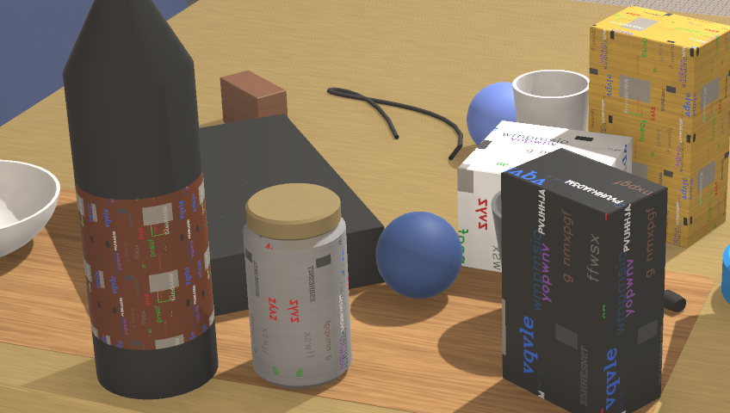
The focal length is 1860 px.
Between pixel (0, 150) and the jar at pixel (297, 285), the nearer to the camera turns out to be the jar at pixel (297, 285).
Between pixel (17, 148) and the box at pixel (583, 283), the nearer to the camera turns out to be the box at pixel (583, 283).
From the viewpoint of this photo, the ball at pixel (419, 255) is 4.6 ft away.
